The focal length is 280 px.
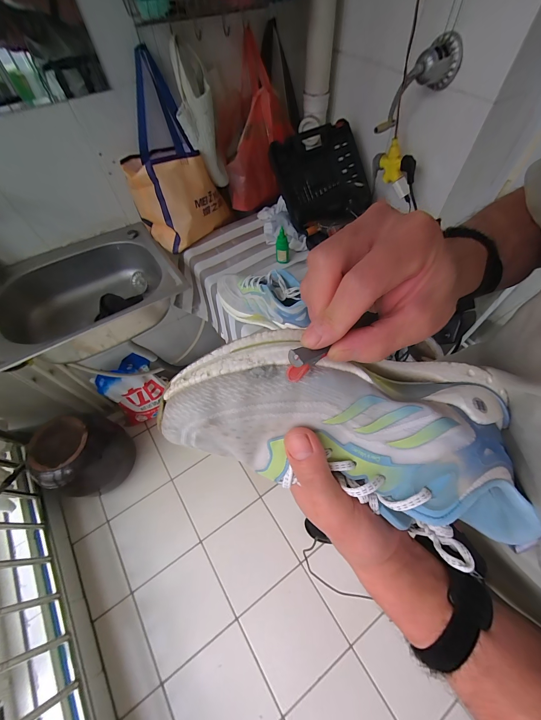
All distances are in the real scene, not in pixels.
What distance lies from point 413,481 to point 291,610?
4.109ft

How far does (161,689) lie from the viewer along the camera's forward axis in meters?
0.966

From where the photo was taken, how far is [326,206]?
80.6 centimetres

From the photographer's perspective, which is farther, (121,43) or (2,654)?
(2,654)

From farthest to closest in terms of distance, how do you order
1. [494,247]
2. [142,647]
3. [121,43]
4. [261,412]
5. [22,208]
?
[142,647], [22,208], [121,43], [494,247], [261,412]

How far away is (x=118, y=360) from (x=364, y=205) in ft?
3.894

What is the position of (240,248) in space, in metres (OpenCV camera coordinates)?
(-0.088, -0.348, 0.889)

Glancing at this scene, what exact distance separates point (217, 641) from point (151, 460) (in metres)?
0.760

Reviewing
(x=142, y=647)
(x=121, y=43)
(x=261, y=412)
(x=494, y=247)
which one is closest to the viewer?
(x=261, y=412)

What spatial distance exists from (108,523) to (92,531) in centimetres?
6.1

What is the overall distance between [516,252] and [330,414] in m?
0.267

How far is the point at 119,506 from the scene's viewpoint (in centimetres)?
126.3

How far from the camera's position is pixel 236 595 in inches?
42.25

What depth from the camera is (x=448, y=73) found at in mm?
622

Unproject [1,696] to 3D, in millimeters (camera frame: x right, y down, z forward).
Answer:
(-728, 917, 753)

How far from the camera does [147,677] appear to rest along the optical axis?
0.990m

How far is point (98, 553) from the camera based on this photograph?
118.4 centimetres

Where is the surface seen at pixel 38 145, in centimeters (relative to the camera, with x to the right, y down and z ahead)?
(-56.2, -52.1, 71.7)

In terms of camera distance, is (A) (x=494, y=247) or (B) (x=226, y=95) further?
(B) (x=226, y=95)

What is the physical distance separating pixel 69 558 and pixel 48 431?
0.539 m

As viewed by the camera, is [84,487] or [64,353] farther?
[84,487]

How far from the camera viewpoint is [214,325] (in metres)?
0.972

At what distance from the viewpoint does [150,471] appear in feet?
4.425
